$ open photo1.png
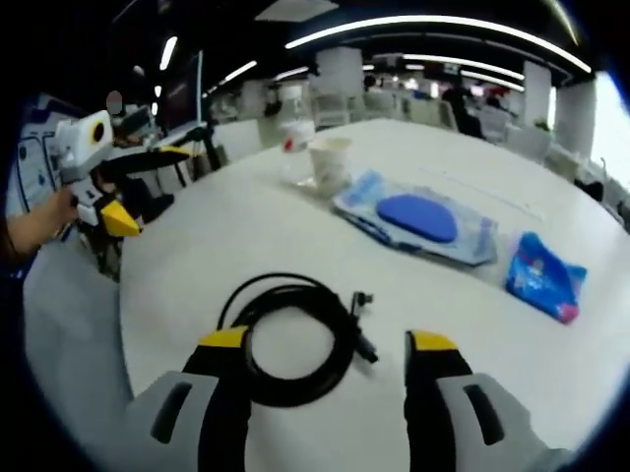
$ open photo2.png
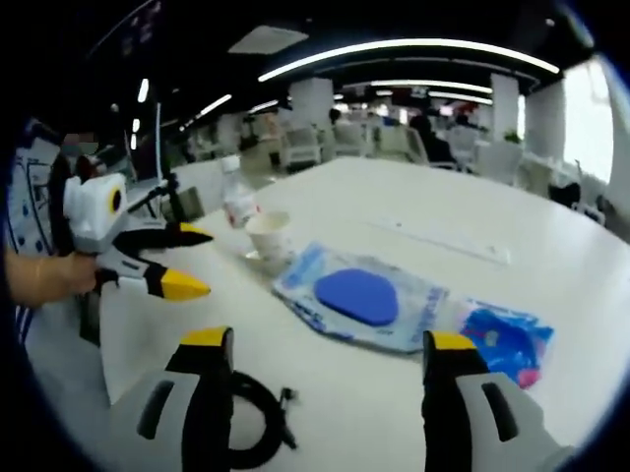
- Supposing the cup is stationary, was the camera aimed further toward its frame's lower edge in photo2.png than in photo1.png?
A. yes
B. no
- B
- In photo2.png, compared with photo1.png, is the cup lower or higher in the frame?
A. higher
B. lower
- B
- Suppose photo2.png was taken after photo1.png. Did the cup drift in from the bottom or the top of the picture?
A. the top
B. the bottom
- A
